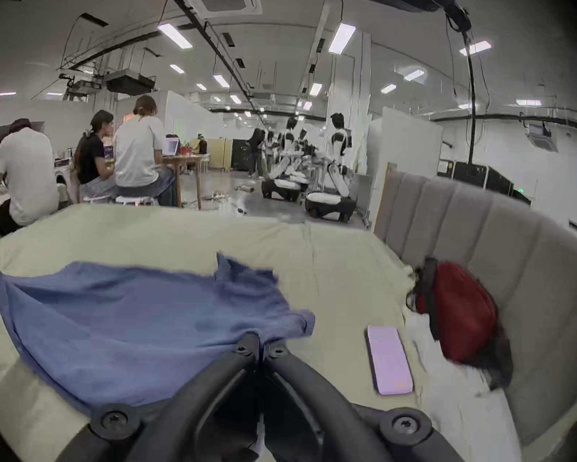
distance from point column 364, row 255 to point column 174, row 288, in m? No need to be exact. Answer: Approximately 0.64 m.
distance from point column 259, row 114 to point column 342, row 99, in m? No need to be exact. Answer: Approximately 3.20 m.
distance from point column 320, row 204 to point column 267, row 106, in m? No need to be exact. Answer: Approximately 6.17 m.
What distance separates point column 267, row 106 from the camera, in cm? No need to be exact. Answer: Approximately 701 cm.
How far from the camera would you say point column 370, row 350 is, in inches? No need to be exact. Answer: Approximately 13 in.
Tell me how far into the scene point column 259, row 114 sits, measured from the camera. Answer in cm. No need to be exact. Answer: Approximately 684 cm.
